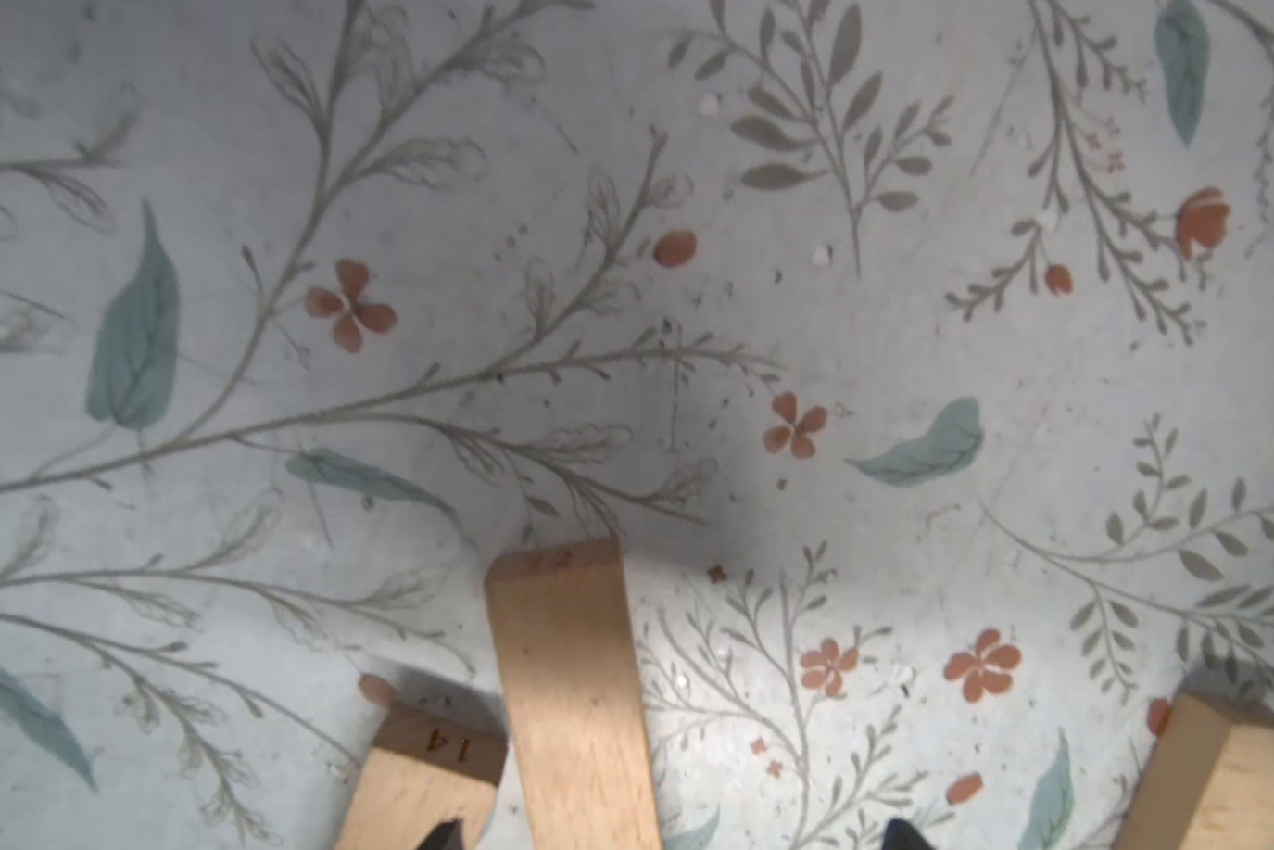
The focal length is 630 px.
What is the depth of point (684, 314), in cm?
11.6
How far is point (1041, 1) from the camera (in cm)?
11.0
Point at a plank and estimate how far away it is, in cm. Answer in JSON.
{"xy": [561, 623], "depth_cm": 11.2}
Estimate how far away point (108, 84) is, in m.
0.098
